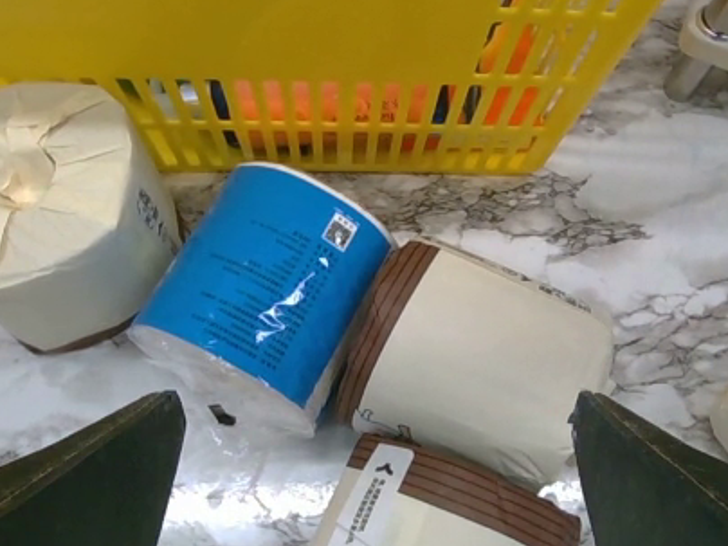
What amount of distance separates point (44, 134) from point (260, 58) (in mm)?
111

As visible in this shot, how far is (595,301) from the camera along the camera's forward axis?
0.440m

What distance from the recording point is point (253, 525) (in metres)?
0.385

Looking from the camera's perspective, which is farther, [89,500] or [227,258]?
[227,258]

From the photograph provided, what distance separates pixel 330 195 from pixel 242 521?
0.186 meters

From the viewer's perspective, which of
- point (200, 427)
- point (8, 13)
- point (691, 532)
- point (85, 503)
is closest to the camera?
point (691, 532)

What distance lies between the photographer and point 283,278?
330 millimetres

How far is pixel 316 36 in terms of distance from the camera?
1.098 feet

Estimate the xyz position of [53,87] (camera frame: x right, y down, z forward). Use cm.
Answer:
(-15.4, -9.1, 36.4)

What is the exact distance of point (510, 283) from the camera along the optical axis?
1.083ft

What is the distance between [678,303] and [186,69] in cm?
32.2

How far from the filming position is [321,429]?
1.334 ft

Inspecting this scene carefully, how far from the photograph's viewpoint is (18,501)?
9.1 cm

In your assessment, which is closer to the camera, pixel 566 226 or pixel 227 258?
pixel 227 258

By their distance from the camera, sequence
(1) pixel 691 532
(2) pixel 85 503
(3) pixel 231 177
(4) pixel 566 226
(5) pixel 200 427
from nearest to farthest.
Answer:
1. (1) pixel 691 532
2. (2) pixel 85 503
3. (3) pixel 231 177
4. (5) pixel 200 427
5. (4) pixel 566 226

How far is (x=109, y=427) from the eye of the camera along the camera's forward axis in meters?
0.124

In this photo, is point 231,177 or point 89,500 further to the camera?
point 231,177

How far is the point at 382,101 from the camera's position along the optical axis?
0.391 meters

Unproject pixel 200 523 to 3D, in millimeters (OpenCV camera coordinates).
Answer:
(-90, 138, 385)

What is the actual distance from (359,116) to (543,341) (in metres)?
0.173

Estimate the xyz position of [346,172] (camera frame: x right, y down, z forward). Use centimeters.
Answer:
(-1.1, -6.5, 46.9)

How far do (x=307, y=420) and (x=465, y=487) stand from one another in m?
0.084

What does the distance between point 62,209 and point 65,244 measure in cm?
1.7
